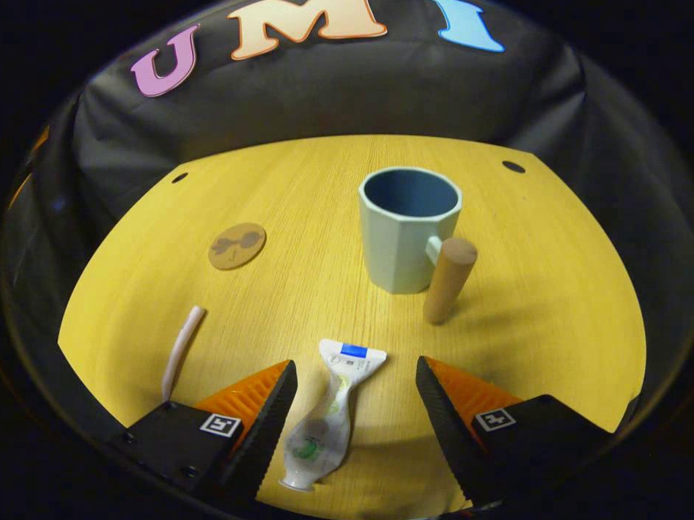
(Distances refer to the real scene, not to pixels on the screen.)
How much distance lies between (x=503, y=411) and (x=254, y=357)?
21.0 cm

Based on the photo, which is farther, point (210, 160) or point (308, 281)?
point (210, 160)

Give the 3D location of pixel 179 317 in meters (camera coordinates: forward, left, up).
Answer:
(0.233, 0.212, -0.080)

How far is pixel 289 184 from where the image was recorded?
15.34 inches

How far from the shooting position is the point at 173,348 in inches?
7.62

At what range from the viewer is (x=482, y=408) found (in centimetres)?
7.0

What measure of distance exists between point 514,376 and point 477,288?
11.0cm

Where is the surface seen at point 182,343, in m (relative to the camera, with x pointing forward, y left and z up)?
(0.201, 0.186, -0.105)

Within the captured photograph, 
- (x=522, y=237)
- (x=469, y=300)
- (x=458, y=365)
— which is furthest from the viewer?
(x=522, y=237)

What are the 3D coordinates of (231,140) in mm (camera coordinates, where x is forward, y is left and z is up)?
(528, 329, 388)

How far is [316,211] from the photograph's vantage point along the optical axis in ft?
1.076

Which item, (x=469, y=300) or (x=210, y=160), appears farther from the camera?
(x=210, y=160)

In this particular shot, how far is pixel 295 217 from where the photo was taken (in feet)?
1.068

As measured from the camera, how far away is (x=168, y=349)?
0.667 ft

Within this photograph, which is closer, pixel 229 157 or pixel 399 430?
pixel 399 430

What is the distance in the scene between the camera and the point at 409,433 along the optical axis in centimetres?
13.6

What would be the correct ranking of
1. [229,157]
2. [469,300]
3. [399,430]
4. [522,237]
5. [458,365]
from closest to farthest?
[399,430] → [458,365] → [469,300] → [522,237] → [229,157]

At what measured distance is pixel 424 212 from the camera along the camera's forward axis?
0.694 ft

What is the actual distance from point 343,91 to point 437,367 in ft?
1.971

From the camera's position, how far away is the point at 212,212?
36.8 centimetres

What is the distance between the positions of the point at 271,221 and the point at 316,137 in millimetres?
374

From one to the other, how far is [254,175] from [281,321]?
14.57 inches

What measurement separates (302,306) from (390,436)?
6.50 inches
